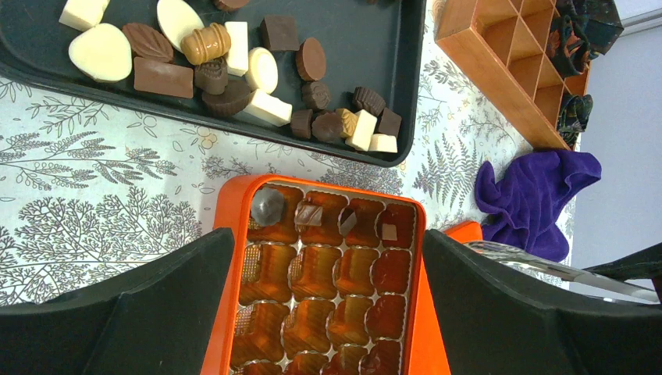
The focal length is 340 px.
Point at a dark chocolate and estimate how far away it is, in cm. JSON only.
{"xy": [279, 34], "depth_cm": 27.1}
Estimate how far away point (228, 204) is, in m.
0.241
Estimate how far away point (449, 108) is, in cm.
43.5
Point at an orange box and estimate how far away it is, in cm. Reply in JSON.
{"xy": [424, 355], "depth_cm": 40.8}
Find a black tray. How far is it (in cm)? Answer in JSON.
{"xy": [368, 35], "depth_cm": 35.0}
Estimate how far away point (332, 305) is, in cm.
27.6
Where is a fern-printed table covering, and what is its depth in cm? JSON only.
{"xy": [115, 172], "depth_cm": 22.2}
